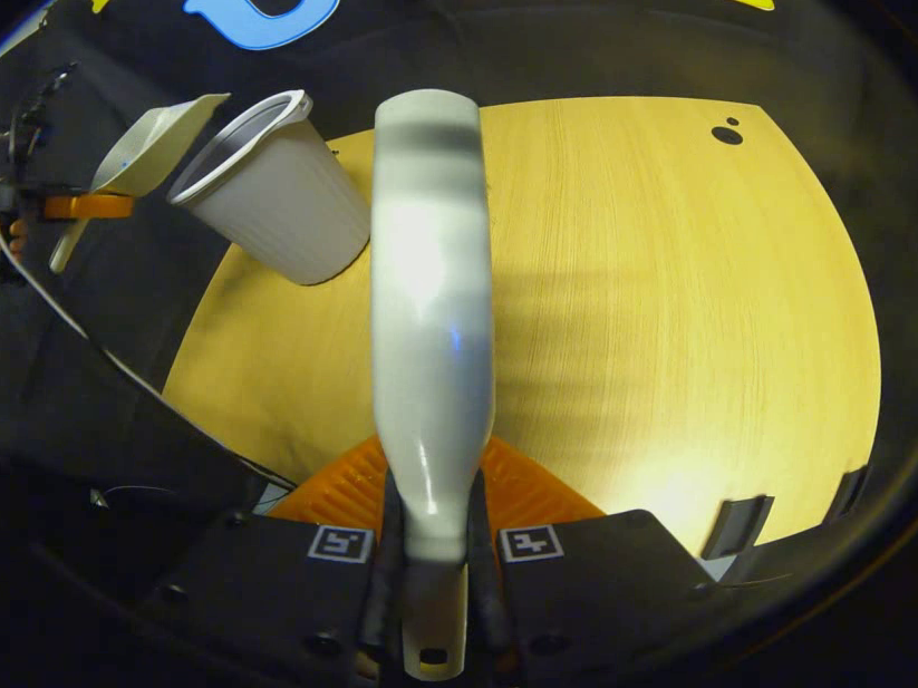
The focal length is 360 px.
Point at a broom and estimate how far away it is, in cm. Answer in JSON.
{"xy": [429, 310], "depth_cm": 9.8}
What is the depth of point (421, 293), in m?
0.098
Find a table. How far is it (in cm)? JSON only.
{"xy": [655, 310], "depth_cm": 28.1}
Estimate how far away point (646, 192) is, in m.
0.350
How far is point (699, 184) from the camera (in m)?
0.322
